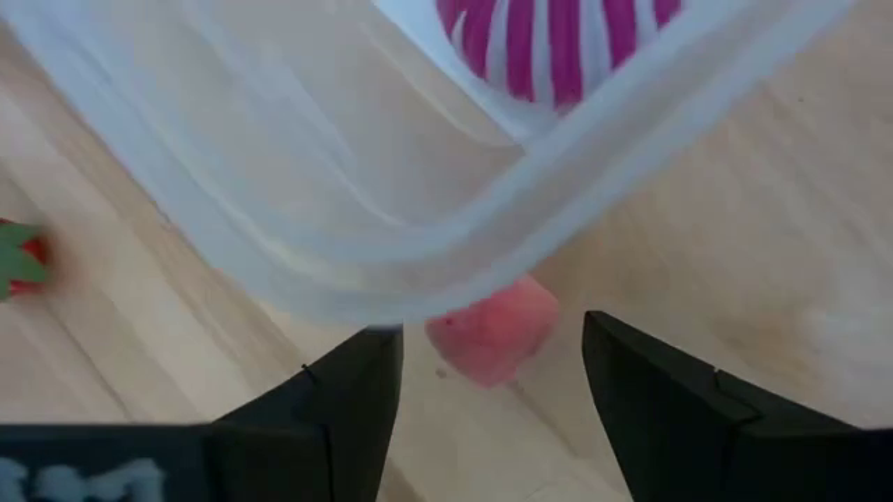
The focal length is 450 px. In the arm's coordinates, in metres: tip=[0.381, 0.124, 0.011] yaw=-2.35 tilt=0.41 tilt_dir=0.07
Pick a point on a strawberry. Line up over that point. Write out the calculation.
Strawberry: at (23, 248)
Going straight down, the gripper lands at: (498, 322)
Gap right in the image ≈ -0.170 m
Gap up in the image ≈ 0.015 m
Image right, in the arm's axes = (cos(yaw), sin(yaw)) = (cos(-2.35), sin(-2.35)) = (-0.703, -0.711)
Image up, in the arm's axes = (-sin(yaw), cos(yaw)) = (0.711, -0.703)
Move = gap right × image right + gap up × image up = -0.170 × (-0.703, -0.711) + 0.015 × (0.711, -0.703) = (0.130, 0.110) m
Goal = tip + move = (0.381, 0.124) + (0.130, 0.110) = (0.511, 0.234) m
Distance to move = √(0.130² + 0.110²) = 0.170 m
Lined up already (within 0.02 m)? 0.170 ≥ 0.02, so no
